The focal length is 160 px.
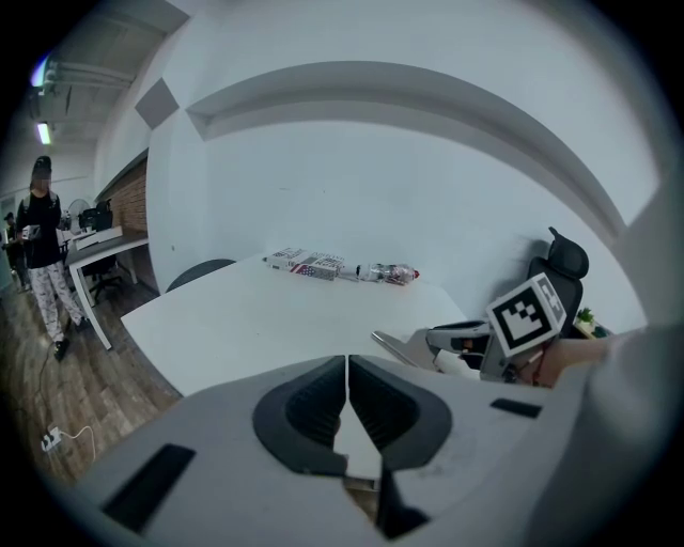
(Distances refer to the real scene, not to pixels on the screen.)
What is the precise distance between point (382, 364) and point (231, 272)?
546 mm

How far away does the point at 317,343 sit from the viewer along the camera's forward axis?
27.4cm

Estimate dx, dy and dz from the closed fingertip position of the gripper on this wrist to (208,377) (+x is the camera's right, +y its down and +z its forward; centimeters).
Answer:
(-19.9, 9.5, 5.5)

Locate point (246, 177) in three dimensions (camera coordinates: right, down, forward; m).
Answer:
(-0.452, -0.447, 0.621)

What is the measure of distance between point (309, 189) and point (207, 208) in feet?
2.09

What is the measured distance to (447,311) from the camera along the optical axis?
1.424 feet

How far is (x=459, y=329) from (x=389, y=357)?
125mm

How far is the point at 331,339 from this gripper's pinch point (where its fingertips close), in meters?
0.20

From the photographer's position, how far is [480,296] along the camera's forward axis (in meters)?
0.60

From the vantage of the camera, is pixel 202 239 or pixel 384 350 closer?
pixel 384 350

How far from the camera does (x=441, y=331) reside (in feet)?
0.75

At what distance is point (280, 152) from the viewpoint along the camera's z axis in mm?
558

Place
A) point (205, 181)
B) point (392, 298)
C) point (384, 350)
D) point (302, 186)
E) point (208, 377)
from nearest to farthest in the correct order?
point (208, 377), point (384, 350), point (392, 298), point (302, 186), point (205, 181)

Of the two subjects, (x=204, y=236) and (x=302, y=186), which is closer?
(x=302, y=186)

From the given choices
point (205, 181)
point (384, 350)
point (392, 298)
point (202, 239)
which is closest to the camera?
point (384, 350)

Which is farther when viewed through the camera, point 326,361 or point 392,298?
point 392,298

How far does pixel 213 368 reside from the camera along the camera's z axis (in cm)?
18.1

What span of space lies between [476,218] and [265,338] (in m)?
0.78

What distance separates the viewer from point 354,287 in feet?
1.64

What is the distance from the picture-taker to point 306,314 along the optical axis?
0.35 meters

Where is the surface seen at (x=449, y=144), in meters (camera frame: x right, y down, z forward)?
(0.391, -0.476, 0.435)

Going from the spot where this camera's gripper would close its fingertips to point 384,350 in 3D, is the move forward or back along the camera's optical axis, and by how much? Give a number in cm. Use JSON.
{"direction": "forward", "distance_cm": 16.4}

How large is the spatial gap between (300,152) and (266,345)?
2.244ft

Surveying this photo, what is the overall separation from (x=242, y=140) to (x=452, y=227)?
1.01 metres

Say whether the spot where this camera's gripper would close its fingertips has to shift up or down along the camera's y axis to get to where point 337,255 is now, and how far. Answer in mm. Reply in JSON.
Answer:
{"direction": "up", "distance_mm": 127}

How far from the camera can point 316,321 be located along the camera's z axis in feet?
1.09

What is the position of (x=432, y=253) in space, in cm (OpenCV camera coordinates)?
(35.2, -7.9, 58.9)
